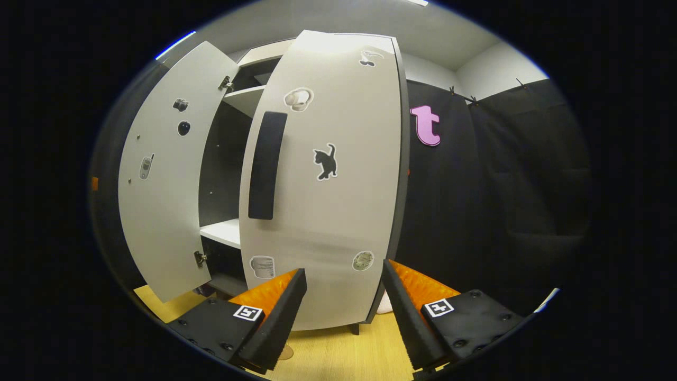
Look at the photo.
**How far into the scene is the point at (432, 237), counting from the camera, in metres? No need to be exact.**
0.79m

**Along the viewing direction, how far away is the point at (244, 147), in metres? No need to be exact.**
0.55m

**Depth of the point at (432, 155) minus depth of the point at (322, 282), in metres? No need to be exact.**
0.49m

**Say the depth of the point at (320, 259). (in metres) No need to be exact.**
0.29m

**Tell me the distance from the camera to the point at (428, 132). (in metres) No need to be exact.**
0.78m

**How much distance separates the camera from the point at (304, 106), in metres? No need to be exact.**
0.27m

